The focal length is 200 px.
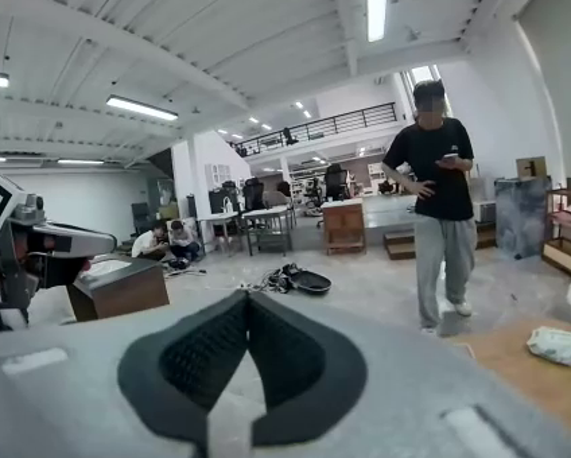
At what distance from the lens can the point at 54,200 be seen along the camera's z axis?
9.836ft

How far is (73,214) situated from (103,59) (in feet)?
14.309

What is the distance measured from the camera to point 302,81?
2892 mm

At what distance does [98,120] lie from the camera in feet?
7.217

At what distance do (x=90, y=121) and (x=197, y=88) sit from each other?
213.4cm

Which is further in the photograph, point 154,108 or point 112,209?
point 112,209

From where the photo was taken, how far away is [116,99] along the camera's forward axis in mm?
1584

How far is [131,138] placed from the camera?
136.95 inches

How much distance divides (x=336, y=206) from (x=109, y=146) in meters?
5.164

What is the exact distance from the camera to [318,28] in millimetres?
1719

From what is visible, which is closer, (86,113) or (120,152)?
(86,113)

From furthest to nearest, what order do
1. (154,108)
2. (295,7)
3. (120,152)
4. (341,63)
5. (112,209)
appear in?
(112,209), (120,152), (341,63), (154,108), (295,7)

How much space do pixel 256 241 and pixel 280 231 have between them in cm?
59.7

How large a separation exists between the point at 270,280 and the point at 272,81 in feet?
9.966

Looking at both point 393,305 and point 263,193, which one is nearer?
point 393,305

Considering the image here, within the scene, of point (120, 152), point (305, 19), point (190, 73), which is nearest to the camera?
point (305, 19)

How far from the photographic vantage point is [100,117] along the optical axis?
2.172 metres

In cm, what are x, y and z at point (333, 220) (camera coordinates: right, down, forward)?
(72.6, -12.3, 313.8)

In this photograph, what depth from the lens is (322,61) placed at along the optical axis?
2.450 meters

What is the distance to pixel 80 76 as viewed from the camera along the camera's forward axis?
1217 mm

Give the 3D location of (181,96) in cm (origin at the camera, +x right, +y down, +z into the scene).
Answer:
(-162.3, -210.4, 252.7)

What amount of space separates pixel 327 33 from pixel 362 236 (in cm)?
282.7

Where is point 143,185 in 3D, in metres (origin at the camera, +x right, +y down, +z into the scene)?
(-4.260, -1.209, 5.104)
